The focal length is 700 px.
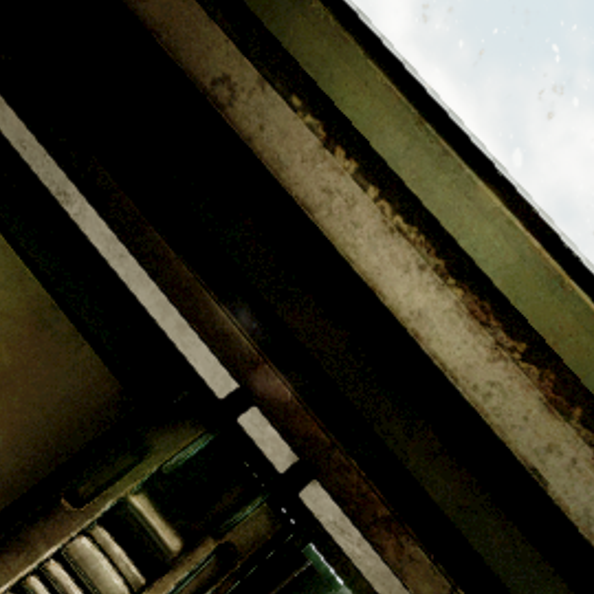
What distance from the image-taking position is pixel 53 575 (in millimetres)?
987

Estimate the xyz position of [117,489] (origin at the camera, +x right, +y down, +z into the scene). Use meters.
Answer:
(-0.25, 0.28, 1.02)

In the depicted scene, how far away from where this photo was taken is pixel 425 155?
90 cm

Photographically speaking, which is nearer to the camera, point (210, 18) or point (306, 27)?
point (306, 27)

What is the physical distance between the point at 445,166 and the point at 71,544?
2.38ft

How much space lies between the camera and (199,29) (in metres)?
1.03

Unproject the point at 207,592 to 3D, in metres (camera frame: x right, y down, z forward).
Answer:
(-0.12, 0.42, 0.99)

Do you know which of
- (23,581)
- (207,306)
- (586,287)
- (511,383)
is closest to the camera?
(586,287)

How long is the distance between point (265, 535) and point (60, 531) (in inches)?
11.2

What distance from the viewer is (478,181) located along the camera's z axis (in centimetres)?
87

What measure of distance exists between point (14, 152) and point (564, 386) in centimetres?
99

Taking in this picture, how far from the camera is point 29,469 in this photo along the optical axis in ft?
3.79

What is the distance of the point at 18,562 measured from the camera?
0.99m

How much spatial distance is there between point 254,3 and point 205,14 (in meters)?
0.08

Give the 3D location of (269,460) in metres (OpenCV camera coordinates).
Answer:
(-0.04, 0.27, 1.14)

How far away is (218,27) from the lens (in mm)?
1016

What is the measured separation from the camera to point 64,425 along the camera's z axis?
1.18 metres

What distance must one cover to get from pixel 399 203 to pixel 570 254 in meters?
0.23

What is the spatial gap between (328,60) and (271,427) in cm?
56

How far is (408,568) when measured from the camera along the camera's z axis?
1.05m

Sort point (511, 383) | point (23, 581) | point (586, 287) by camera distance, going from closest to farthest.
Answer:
point (586, 287)
point (511, 383)
point (23, 581)

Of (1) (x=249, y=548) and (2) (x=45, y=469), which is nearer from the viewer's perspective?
(1) (x=249, y=548)
